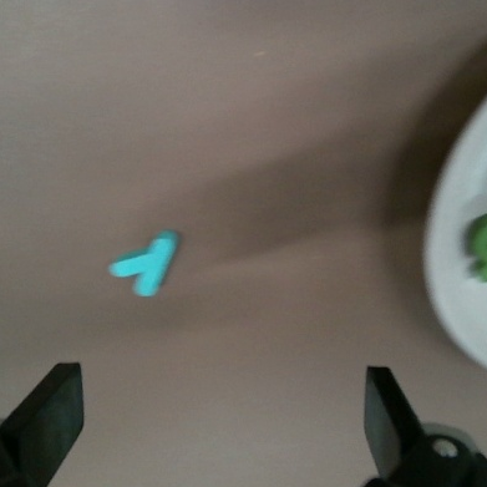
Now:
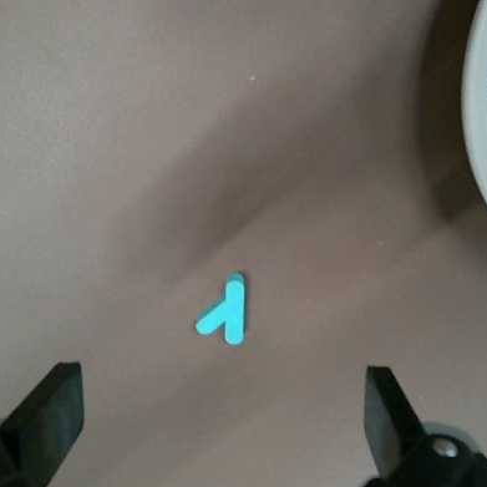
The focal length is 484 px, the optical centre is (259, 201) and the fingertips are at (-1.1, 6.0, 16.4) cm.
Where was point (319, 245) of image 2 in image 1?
[260, 236]
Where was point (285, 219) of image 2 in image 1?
[238, 201]
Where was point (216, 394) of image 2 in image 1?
[107, 332]
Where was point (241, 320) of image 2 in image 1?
[158, 276]
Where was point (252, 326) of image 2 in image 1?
[167, 286]
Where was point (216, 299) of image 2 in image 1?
[140, 249]
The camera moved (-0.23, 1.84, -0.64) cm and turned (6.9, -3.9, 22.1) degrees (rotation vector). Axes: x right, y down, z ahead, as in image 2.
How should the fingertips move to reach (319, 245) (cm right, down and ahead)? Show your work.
Match in image 1: (260, 236)
Lens distortion: small
Without the rotation = (260, 236) rotated by (-6.9, 3.9, -22.1) degrees = (317, 285)
Disparity in y = 285 - 245 = 40 px
Pixels from centre = 285 - 201 = 84 px
Depth = (focal length * move down - pixels from centre * move ahead) / disparity = (484 * 1.84 - 84 * (-0.64)) / 40 = (890.56 - (-53.76)) / 40 = 944.32 / 40 = 23.6 cm
Right of the camera = (x - centre x) * depth / focal length = (319 - 259) * 23.6 / 484 = 2.9 cm
Down from the camera = (y - centre y) * depth / focal length = (245 - 201) * 23.6 / 484 = 2.1 cm
Offset = (right, down, depth) - fingertips = (2.9, 2.1, 23.6) - (-1.1, 6.0, 16.4) = (4.0, -3.9, 7.2) cm
Between the fingers? no
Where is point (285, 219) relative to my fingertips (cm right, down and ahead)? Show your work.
Match in image 1: (238, 201)
Lens distortion: small
Without the rotation = (238, 201) rotated by (-6.9, 3.9, -22.1) degrees = (283, 260)
Disparity in y = 260 - 219 = 41 px
Pixels from centre = 260 - 201 = 59 px
Depth = (focal length * move down - pixels from centre * move ahead) / disparity = (484 * 1.84 - 59 * (-0.64)) / 41 = (890.56 - (-37.76)) / 41 = 928.32 / 41 = 22.6 cm
Right of the camera = (x - centre x) * depth / focal length = (285 - 259) * 22.6 / 484 = 1.2 cm
Down from the camera = (y - centre y) * depth / focal length = (219 - 201) * 22.6 / 484 = 0.8 cm
Offset = (right, down, depth) - fingertips = (1.2, 0.8, 22.6) - (-1.1, 6.0, 16.4) = (2.3, -5.2, 6.2) cm
Between the fingers? no
